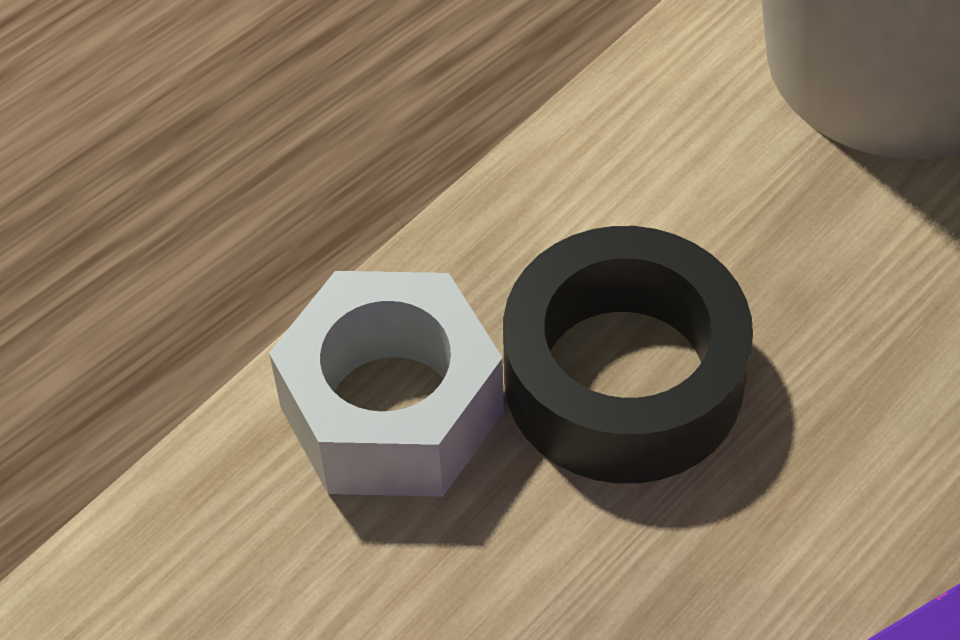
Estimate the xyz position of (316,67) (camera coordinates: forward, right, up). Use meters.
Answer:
(0.435, -0.037, 0.057)

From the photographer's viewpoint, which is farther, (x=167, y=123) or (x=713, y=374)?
(x=167, y=123)

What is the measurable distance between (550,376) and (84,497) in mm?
94

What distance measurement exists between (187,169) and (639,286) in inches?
4.08

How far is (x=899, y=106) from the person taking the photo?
39.7cm

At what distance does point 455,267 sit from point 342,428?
5.8 centimetres

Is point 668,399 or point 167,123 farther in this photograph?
point 167,123

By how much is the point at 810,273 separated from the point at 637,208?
1.53 inches

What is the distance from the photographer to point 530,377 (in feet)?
1.198

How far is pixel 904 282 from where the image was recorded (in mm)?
398

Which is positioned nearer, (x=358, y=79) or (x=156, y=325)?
(x=156, y=325)

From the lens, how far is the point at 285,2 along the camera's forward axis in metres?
0.446

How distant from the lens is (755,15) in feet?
1.442

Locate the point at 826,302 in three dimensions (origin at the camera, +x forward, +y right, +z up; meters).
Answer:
(0.396, 0.071, 0.004)

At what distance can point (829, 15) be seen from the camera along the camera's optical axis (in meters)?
0.381

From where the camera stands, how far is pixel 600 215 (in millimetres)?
409

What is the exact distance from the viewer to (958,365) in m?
0.387
